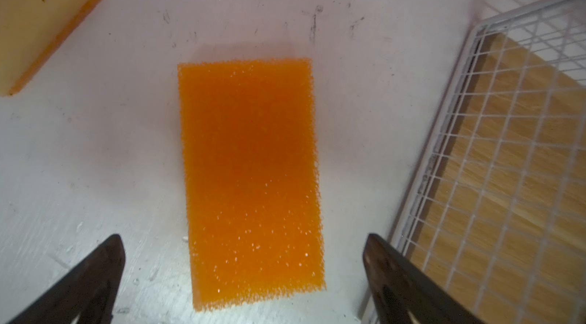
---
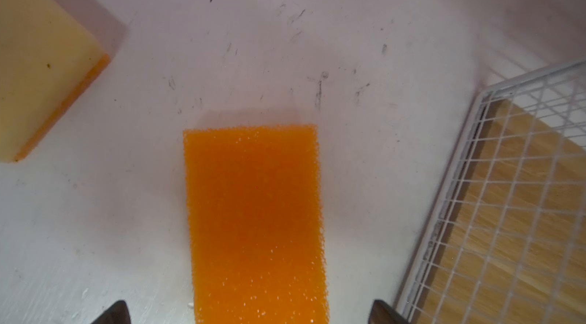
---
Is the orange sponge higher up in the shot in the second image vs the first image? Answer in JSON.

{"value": "no"}

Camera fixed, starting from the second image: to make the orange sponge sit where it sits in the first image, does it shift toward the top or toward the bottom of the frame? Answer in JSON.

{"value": "toward the top"}

